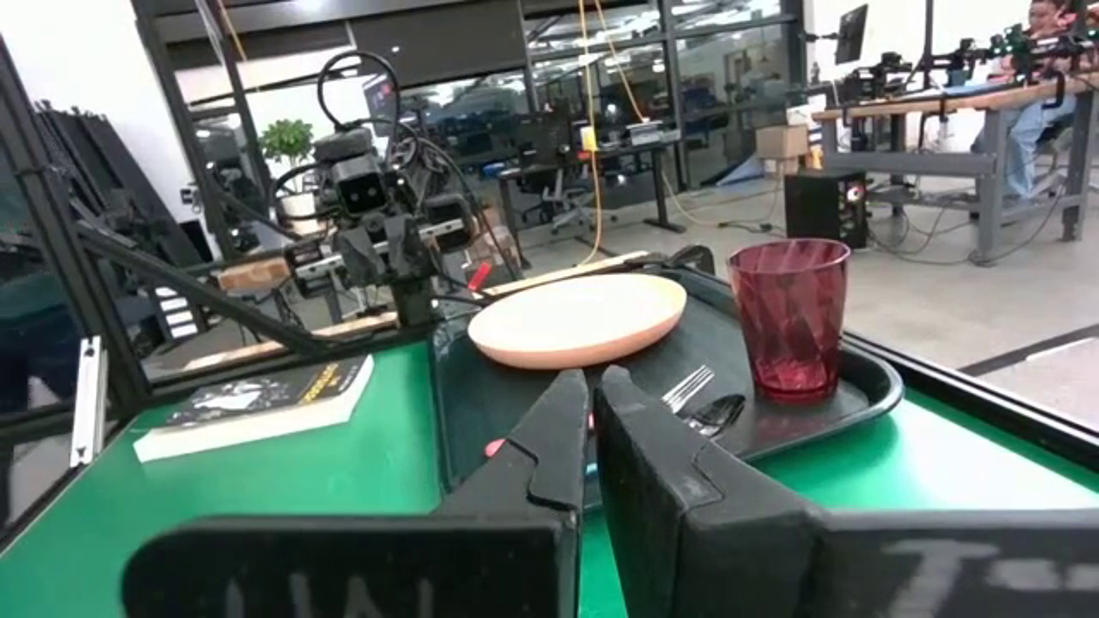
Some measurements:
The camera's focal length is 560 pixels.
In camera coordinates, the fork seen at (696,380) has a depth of 49 cm.
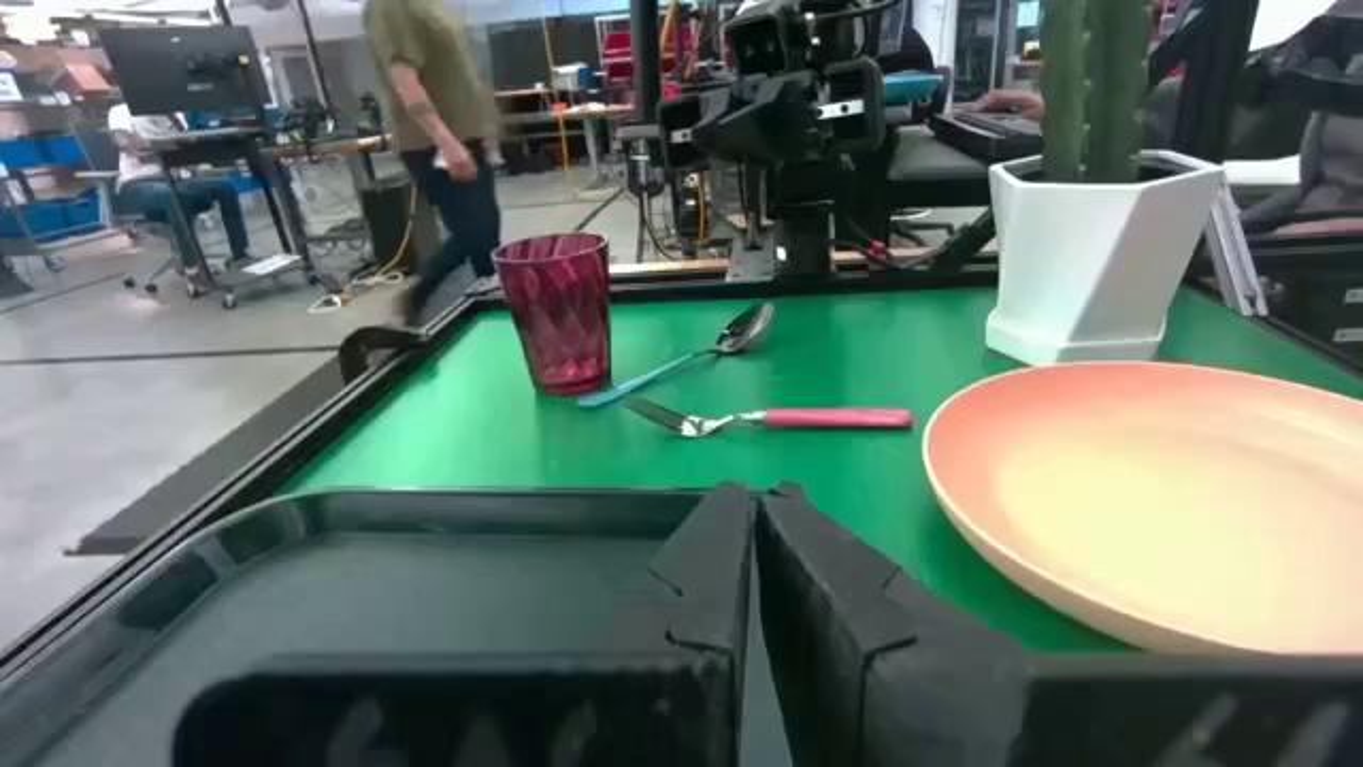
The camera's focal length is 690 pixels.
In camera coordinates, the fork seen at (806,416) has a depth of 45 cm.
